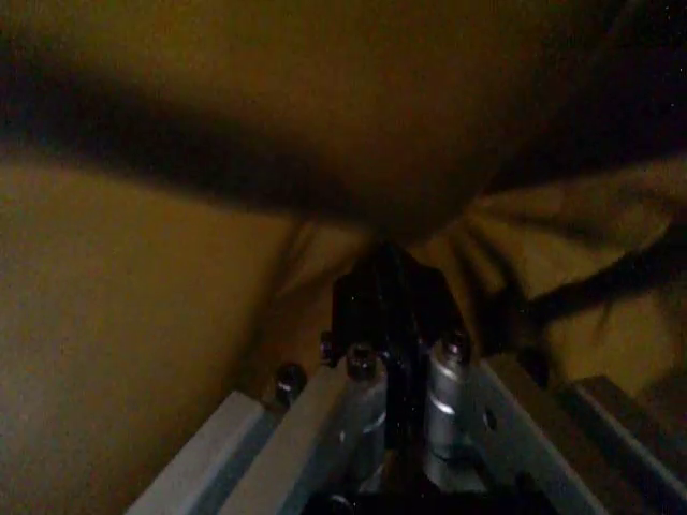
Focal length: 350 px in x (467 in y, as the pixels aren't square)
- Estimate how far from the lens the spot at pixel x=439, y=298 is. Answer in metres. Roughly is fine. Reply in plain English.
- Seen from the camera, the spot at pixel x=439, y=298 lies at a depth of 0.12 m.
